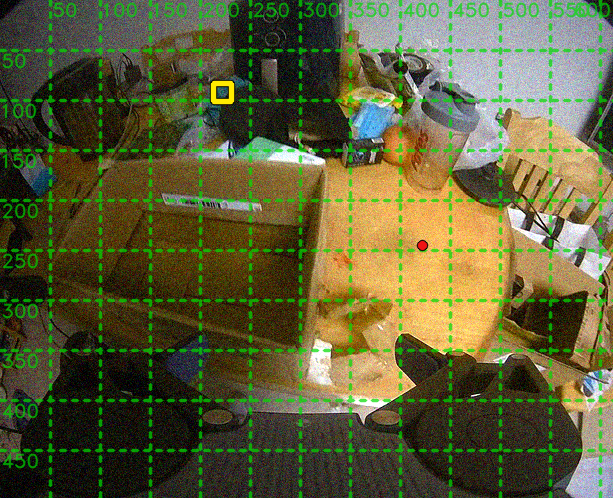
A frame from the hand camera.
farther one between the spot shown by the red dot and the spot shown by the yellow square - the spot shown by the yellow square
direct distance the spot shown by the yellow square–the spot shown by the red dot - 0.464m
